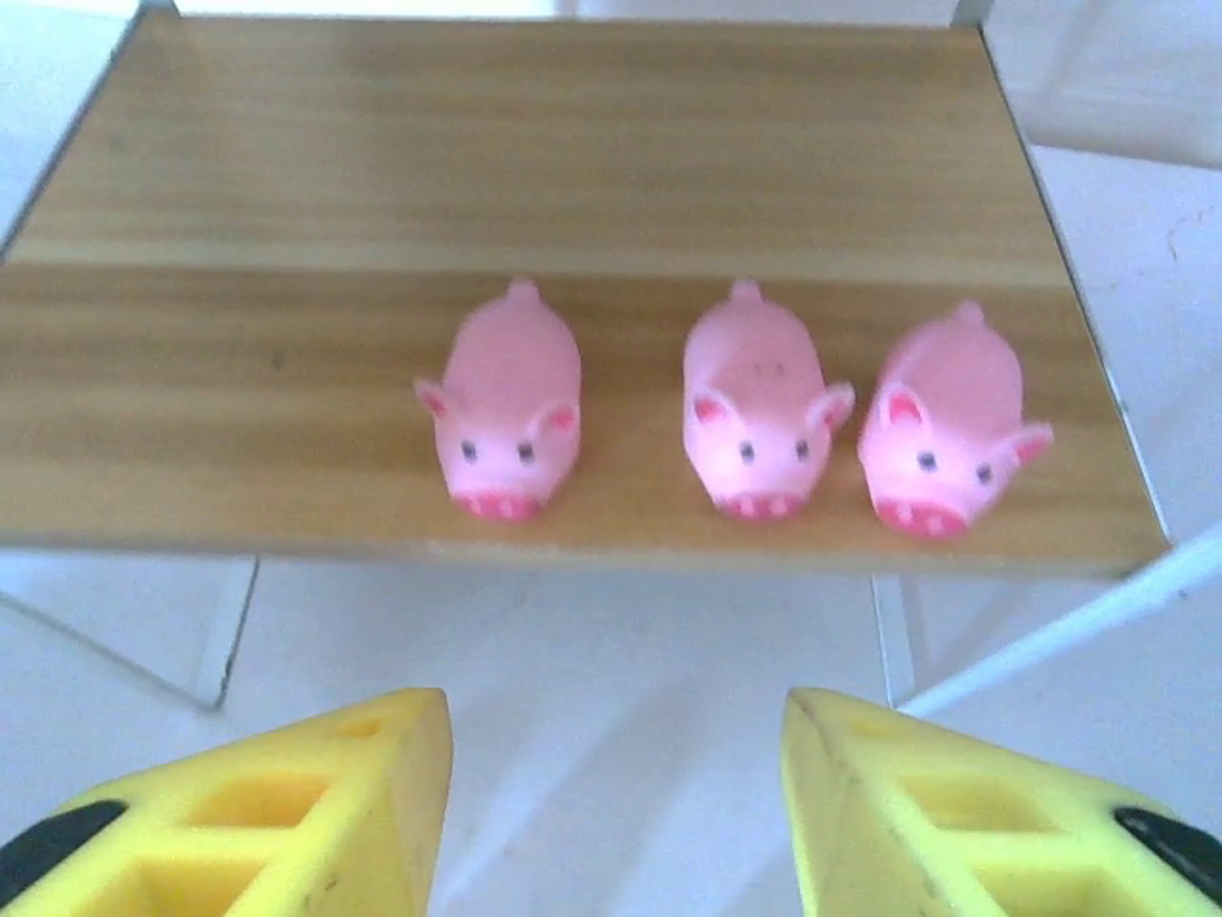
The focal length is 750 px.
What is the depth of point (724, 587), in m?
0.326
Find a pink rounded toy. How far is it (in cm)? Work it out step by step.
Position in the image: (760, 415)
Edges: (688, 342), (820, 474)
Size in pixels = √((820 − 688)² + (474 − 342)²) = 187 px
Actual size ≈ 4.0 cm
Distance from the camera = focal length × actual size / size in pixels = 750 × 4.0 / 187 = 16.0 cm
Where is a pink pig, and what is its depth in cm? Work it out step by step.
Position in the image: (503, 405)
Edges: (477, 311), (541, 507)
Size in pixels = √((541 − 477)² + (507 − 311)²) = 206 px
Actual size ≈ 4.4 cm
Distance from the camera = focal length × actual size / size in pixels = 750 × 4.4 / 206 = 16.0 cm
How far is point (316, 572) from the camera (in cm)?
32.8
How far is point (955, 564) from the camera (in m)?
0.161
